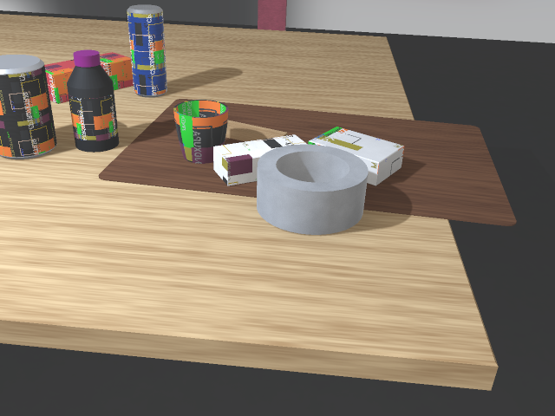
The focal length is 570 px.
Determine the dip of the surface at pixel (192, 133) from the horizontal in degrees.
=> 84
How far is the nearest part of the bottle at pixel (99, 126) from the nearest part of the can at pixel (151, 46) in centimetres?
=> 16.3
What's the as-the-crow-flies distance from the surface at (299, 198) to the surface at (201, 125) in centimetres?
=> 18.3
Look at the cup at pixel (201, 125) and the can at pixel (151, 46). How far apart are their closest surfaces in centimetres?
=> 21.0
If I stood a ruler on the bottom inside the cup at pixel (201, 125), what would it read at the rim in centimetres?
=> 5.6
